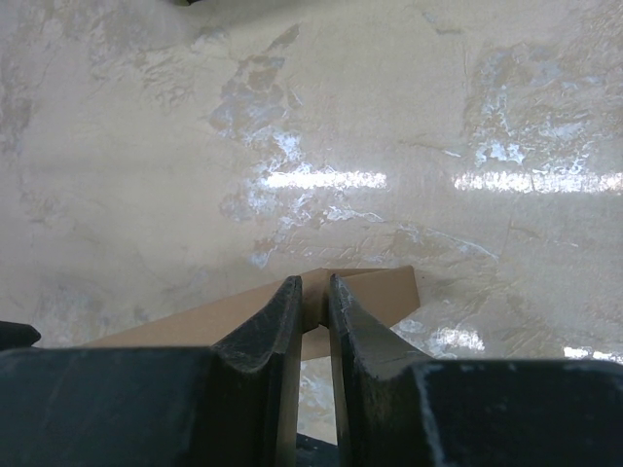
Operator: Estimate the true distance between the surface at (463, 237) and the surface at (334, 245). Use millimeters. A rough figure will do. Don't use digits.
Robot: Ninety-six millimetres.
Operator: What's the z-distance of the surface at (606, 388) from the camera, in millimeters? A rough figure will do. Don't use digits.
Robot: Thirty-two millimetres.
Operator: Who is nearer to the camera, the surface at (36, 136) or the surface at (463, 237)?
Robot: The surface at (463, 237).
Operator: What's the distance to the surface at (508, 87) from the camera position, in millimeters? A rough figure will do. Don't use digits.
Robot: Two hundred forty-six millimetres.
